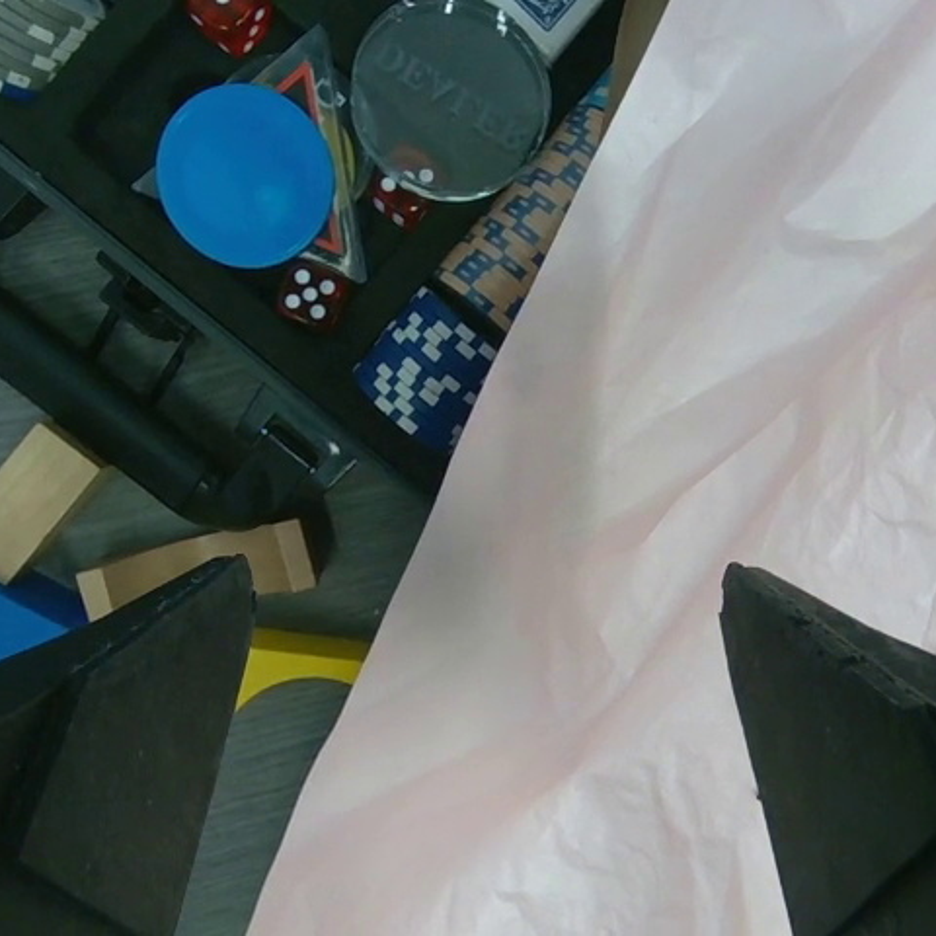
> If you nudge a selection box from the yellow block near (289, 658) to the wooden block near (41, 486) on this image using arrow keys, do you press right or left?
left
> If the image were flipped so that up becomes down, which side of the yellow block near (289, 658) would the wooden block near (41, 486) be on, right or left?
left
